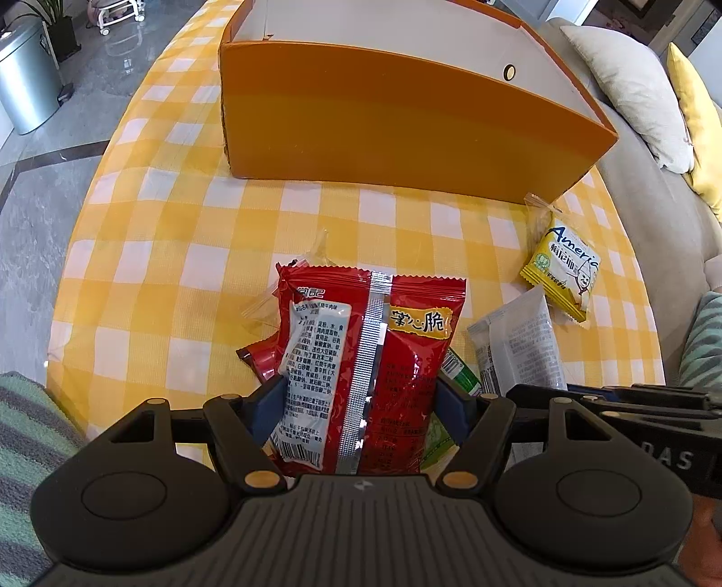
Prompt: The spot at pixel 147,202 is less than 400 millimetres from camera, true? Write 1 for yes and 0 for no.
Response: 1

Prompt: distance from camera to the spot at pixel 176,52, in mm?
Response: approximately 271 millimetres

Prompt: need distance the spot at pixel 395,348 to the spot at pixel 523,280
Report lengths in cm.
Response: approximately 16.6 centimetres

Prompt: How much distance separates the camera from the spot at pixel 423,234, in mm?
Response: approximately 241 millimetres

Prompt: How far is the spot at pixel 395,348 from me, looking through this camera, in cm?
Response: approximately 13.5 centimetres

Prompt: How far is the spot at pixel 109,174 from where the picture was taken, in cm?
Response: approximately 20.1 centimetres

